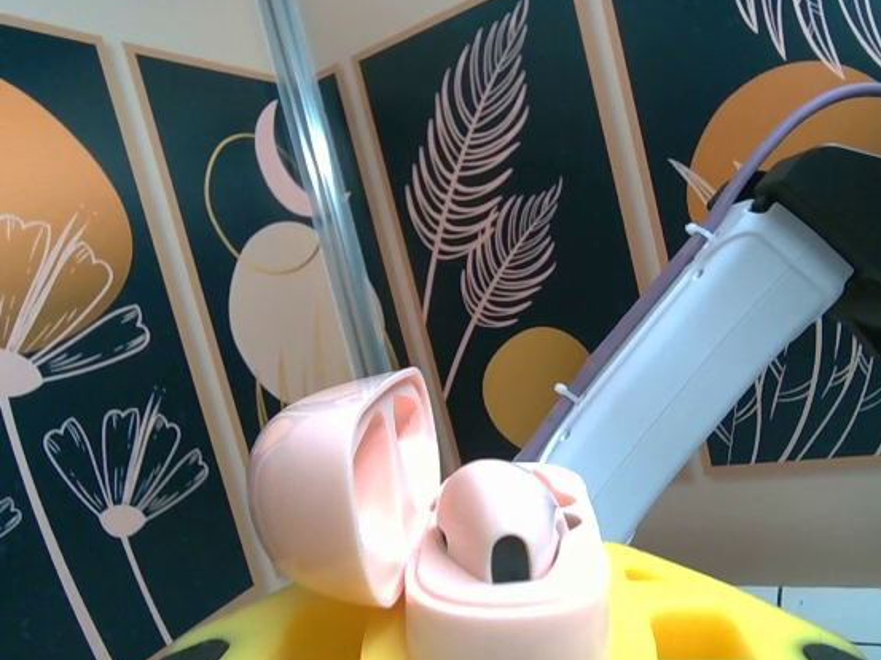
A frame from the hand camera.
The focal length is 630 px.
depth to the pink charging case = 6.1 cm
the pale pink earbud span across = 1.4 cm
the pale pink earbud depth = 6.2 cm
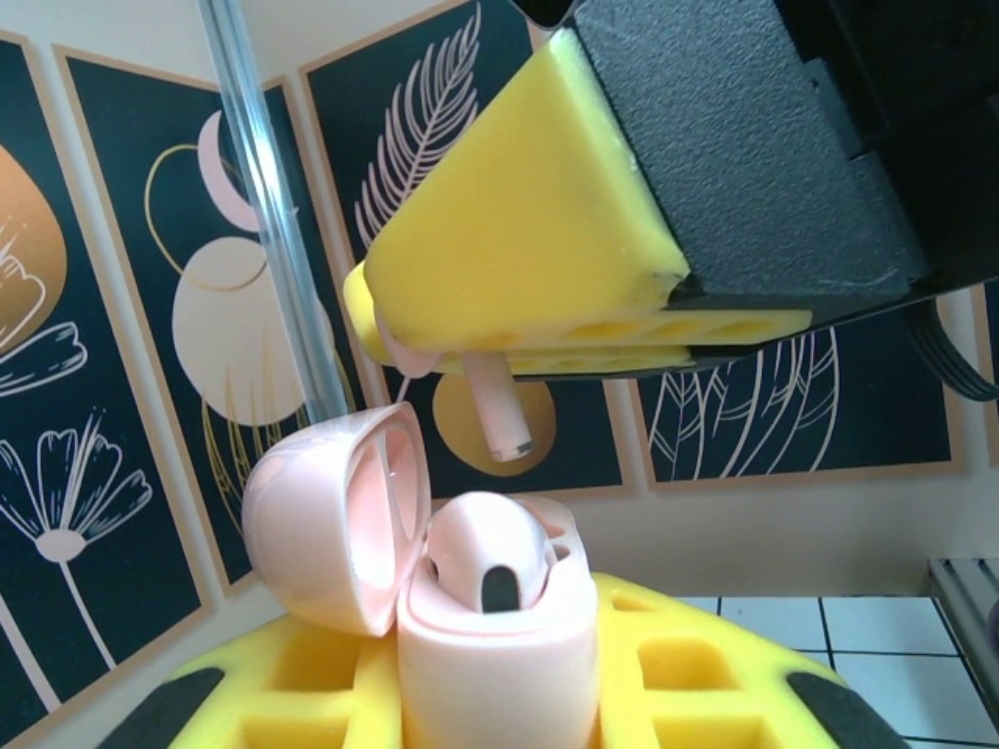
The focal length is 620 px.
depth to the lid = 6.3 cm
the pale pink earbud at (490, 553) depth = 6.3 cm
